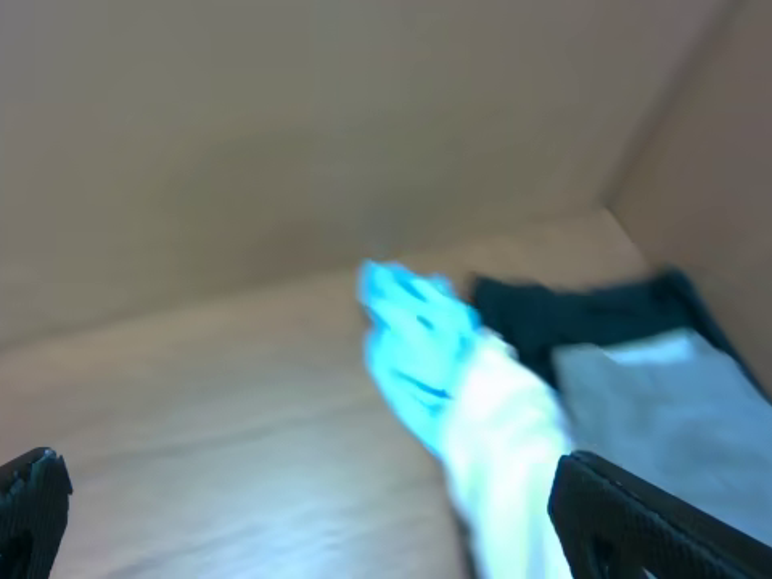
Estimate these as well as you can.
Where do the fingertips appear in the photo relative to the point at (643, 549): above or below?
The fingertips appear above the point at (643, 549) in the photo.
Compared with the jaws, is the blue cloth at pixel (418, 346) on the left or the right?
Right, as far as I can tell.
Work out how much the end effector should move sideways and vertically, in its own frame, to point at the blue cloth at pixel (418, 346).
You'd move 4.0 inches right and 7.4 inches down.
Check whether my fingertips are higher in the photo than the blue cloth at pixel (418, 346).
No.
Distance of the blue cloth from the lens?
Depth: 19.7 inches.
